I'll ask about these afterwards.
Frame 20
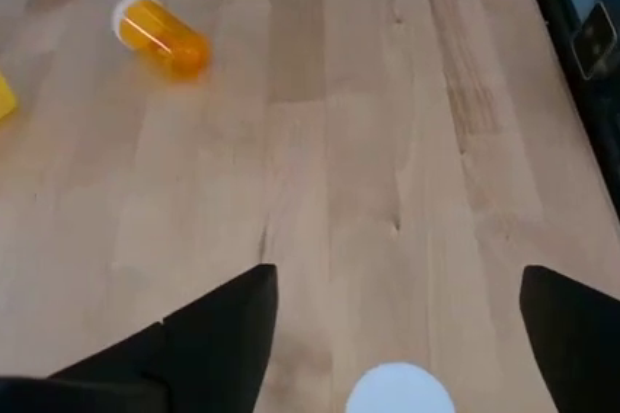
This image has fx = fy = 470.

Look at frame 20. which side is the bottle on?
Left
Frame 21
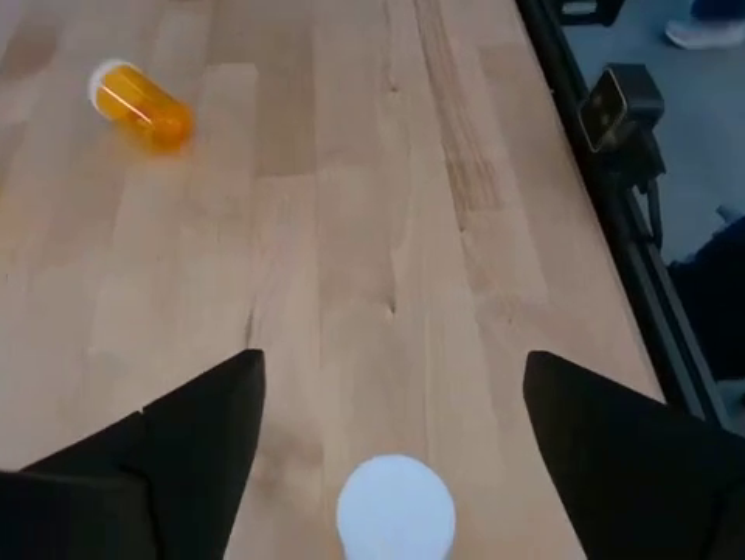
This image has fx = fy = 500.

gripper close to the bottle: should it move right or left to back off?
Right
